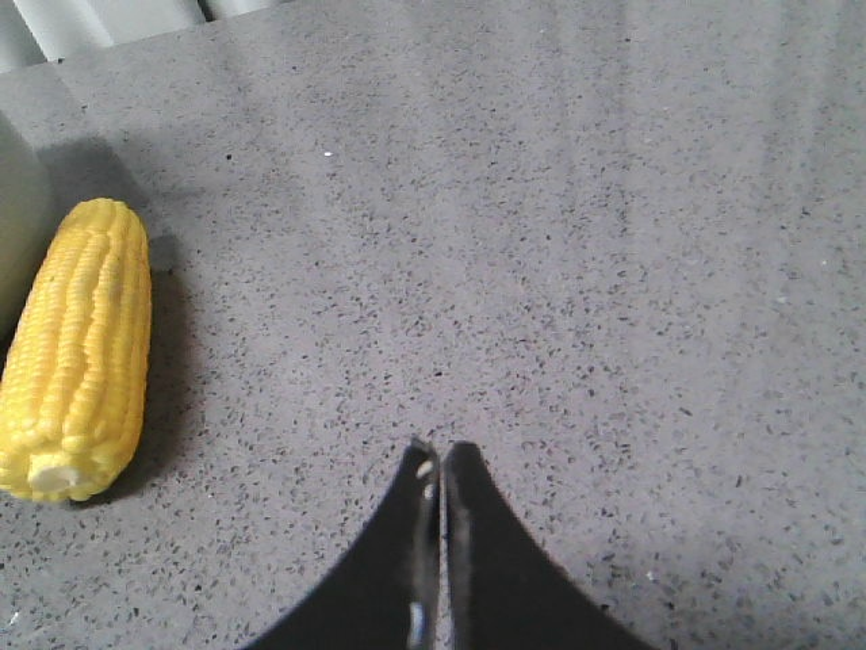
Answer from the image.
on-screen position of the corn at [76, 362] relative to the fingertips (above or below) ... above
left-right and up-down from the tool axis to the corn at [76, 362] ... left: 0.13 m, down: 0.03 m
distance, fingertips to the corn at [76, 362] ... 0.18 m
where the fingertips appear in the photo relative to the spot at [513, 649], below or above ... above
